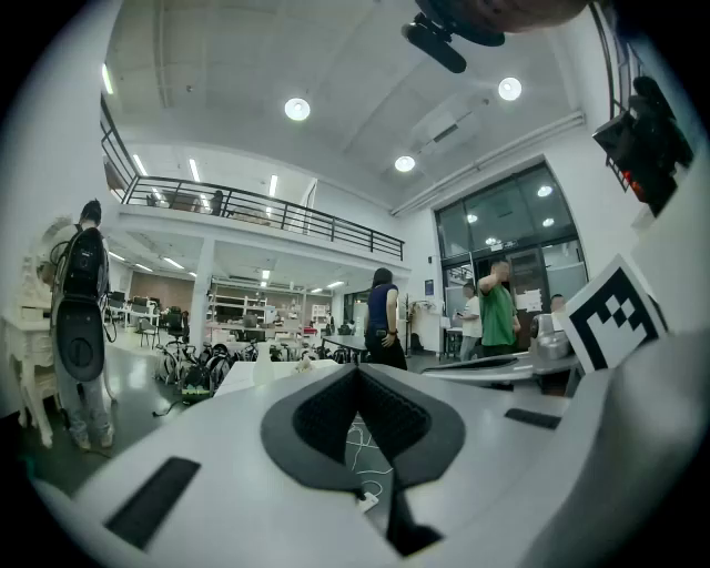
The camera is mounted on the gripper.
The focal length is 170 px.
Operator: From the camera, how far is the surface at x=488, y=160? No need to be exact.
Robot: Roughly 2.9 m from the viewpoint.
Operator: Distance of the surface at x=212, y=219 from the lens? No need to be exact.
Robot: It's 2.5 m away.
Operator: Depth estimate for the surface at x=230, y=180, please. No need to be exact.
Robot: That's 4.5 m.
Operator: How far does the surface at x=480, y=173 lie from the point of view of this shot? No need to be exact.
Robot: Its depth is about 3.3 m.
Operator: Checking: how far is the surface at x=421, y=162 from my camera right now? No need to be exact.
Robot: 4.0 m or so.
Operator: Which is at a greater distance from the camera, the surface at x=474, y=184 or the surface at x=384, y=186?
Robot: The surface at x=384, y=186.
